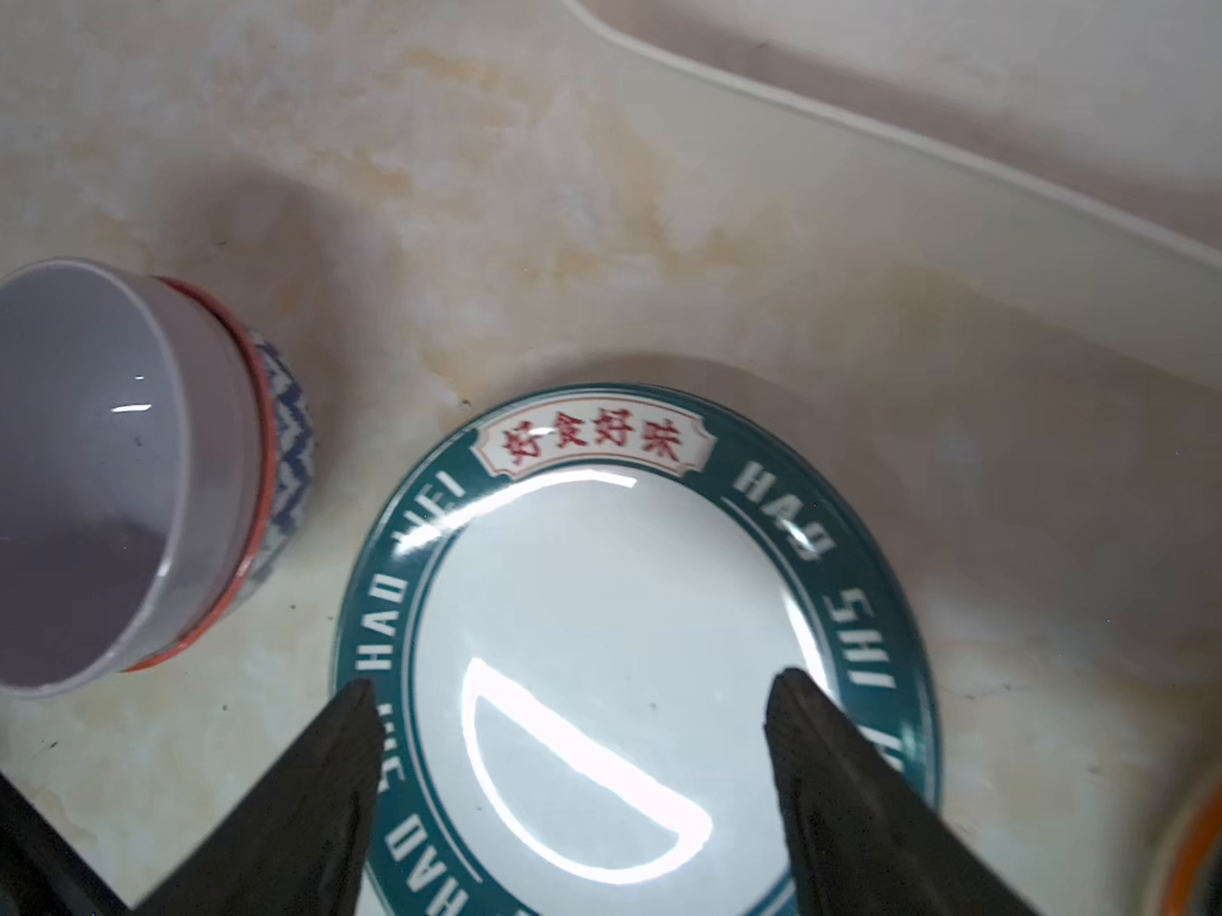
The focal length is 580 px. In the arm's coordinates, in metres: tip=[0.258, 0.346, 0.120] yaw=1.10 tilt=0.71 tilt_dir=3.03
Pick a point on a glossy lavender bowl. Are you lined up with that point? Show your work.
Glossy lavender bowl: at (88, 439)
Where the gripper would land, going straight down: (661, 599)
Offset right in the picture ≈ -0.209 m
Offset up in the picture ≈ 0.052 m
Picture right, in the arm's axes = (cos(yaw), sin(yaw)) = (cos(1.10), sin(1.10)) = (0.454, 0.891)
Picture up, in the arm's axes = (-sin(yaw), cos(yaw)) = (-0.891, 0.454)
Move = offset right × picture right + offset up × picture up = -0.209 × (0.454, 0.891) + 0.052 × (-0.891, 0.454) = (-0.141, -0.163) m
New position = tip + move = (0.258, 0.346) + (-0.141, -0.163) = (0.117, 0.183) m
Distance to move = √((-0.141)² + (-0.163)²) = 0.216 m
Lined up (within 0.02 m)? 0.216 ≥ 0.02, so no
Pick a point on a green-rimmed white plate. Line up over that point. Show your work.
Green-rimmed white plate: at (610, 558)
Where the gripper would land, going straight down: (661, 599)
Offset right in the picture ≈ -0.017 m
Offset up in the picture ≈ 0.012 m
Picture right, in the arm's axes = (cos(yaw), sin(yaw)) = (cos(1.10), sin(1.10)) = (0.454, 0.891)
Picture up, in the arm's axes = (-sin(yaw), cos(yaw)) = (-0.891, 0.454)
Move = offset right × picture right + offset up × picture up = -0.017 × (0.454, 0.891) + 0.012 × (-0.891, 0.454) = (-0.018, -0.010) m
New position = tip + move = (0.258, 0.346) + (-0.018, -0.010) = (0.240, 0.336) m
Distance to move = √((-0.018)² + (-0.010)²) = 0.021 m
Lined up already (within 0.02 m)? 0.021 ≥ 0.02, so no
